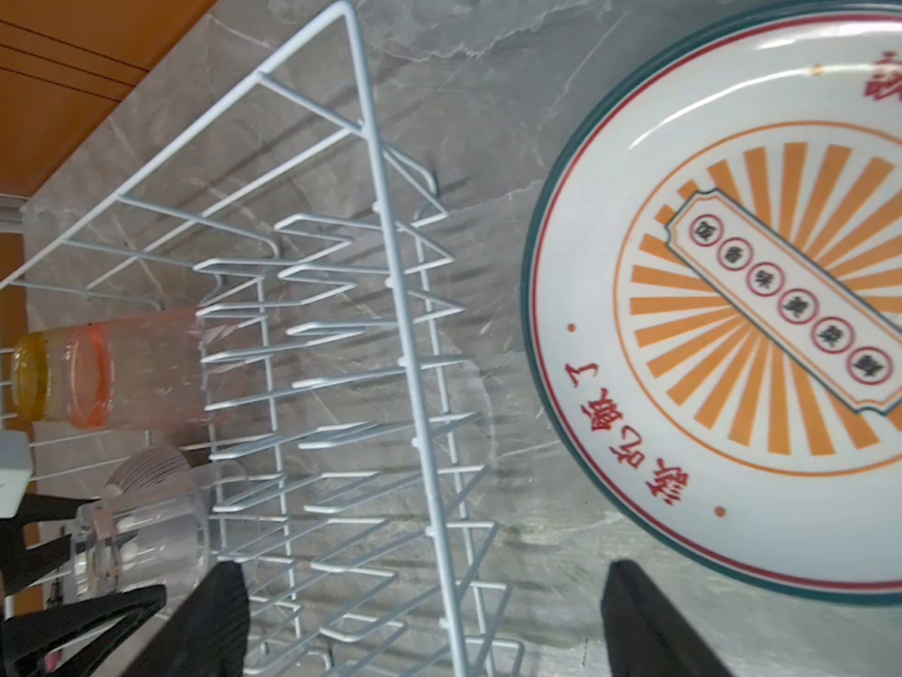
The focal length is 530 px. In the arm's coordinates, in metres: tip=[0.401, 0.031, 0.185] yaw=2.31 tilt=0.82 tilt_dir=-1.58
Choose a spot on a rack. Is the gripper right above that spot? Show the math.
Rack: at (349, 433)
Spot straight below the gripper: (650, 441)
Offset right in the image ≈ -0.200 m
Offset up in the image ≈ -0.027 m
Image right, in the arm's axes = (cos(yaw), sin(yaw)) = (cos(2.31), sin(2.31)) = (-0.674, 0.739)
Image up, in the arm's axes = (-sin(yaw), cos(yaw)) = (-0.739, -0.674)
Move = offset right × image right + offset up × image up = -0.200 × (-0.674, 0.739) + (-0.027) × (-0.739, -0.674) = (0.155, -0.130) m
New position = tip + move = (0.401, 0.031) + (0.155, -0.130) = (0.556, -0.099) m
Length of the move = √(0.155² + (-0.130)²) = 0.202 m
Lined up (within 0.02 m)? 0.202 ≥ 0.02, so no
